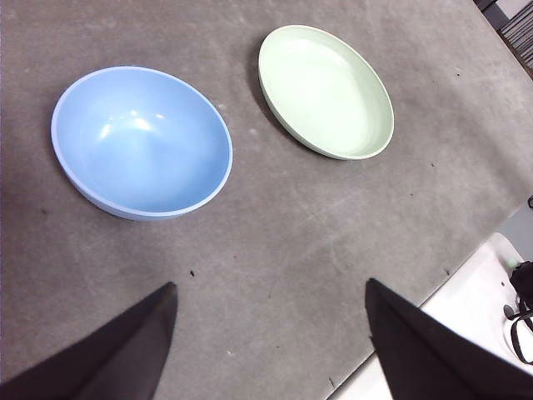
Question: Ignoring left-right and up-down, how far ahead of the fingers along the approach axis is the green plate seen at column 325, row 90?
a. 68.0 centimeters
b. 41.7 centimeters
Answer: b.

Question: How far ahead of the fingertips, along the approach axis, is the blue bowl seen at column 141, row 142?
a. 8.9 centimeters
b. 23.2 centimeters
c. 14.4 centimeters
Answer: b.

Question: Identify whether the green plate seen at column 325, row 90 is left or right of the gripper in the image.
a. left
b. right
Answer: b.

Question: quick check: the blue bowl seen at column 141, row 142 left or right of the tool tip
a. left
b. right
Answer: a.

